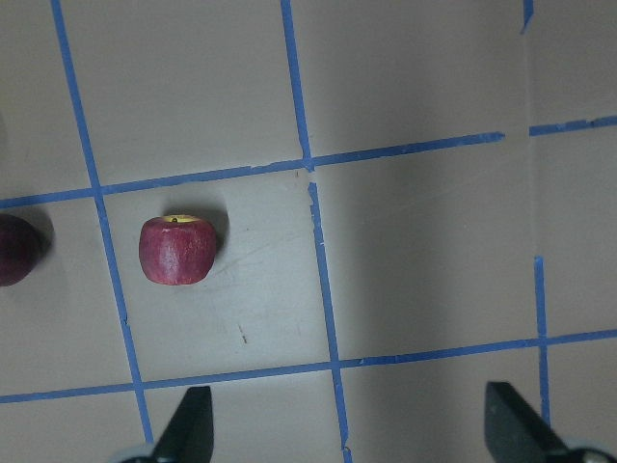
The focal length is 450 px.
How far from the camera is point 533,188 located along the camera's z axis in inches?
19.03

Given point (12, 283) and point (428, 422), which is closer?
point (12, 283)

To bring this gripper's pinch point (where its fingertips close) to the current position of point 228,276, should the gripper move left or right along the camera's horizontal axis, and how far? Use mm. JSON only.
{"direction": "left", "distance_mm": 107}

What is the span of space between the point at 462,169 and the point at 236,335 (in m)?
0.318

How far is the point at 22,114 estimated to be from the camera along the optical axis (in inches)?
19.30

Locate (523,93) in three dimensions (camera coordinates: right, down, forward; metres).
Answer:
(0.221, -0.146, 0.465)

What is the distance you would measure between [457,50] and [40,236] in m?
0.506

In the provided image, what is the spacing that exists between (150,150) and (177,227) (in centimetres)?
10.8

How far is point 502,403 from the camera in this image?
0.131 m

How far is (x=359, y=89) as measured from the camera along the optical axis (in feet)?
1.549

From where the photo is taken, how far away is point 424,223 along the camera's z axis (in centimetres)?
49.5

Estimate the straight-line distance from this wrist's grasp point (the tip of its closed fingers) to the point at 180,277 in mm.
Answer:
323

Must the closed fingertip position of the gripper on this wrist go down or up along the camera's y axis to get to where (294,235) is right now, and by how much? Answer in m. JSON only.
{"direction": "up", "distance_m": 0.055}

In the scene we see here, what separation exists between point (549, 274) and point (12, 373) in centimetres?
64.9

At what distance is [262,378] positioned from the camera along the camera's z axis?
536 mm

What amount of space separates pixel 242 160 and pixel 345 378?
0.923 ft

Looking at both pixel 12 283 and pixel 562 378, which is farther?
pixel 562 378

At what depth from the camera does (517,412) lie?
0.123 meters

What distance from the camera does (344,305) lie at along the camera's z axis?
516 millimetres

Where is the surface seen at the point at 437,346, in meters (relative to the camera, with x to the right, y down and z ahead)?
(0.147, 0.132, 0.521)

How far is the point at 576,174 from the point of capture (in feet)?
1.571

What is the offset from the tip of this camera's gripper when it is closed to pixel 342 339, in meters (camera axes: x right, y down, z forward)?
(0.025, 0.066, 0.363)

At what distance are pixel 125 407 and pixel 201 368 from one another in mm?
110

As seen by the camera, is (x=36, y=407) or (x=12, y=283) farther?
(x=36, y=407)

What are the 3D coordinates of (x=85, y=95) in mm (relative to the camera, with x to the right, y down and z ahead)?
(-245, -149, 484)
